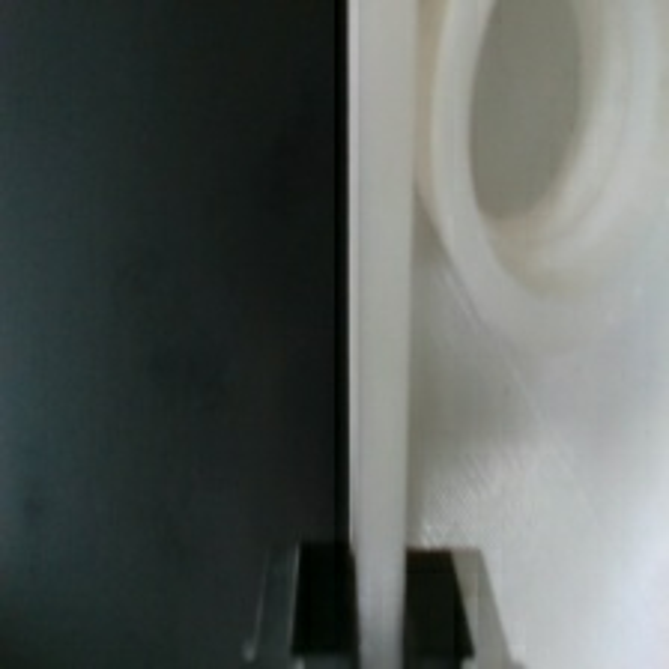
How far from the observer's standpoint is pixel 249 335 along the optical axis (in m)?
0.10

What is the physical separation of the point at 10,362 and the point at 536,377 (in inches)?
4.13

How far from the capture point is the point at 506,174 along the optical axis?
7.6 centimetres

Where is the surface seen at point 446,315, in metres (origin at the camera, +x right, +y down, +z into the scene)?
(0.018, -0.001, 0.079)

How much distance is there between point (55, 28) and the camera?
88mm

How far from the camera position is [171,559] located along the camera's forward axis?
108mm

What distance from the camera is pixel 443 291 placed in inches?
3.10

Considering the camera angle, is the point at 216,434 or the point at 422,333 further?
the point at 216,434

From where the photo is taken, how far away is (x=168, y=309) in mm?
98

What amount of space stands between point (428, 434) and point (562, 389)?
23 millimetres

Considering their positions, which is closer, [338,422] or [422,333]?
[422,333]

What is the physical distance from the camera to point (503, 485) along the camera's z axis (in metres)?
0.09

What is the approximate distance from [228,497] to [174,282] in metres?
0.03

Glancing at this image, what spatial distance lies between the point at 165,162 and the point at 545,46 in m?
0.07

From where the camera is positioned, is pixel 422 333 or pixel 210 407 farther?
pixel 210 407

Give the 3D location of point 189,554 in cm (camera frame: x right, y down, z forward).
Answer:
(-3.4, 2.9, 10.8)

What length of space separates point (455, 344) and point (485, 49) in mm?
27

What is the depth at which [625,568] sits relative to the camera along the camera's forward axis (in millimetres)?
87

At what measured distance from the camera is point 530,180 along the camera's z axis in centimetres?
7.6

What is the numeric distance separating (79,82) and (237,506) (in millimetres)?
58

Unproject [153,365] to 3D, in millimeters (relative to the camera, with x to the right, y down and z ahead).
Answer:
(-39, 4, 100)
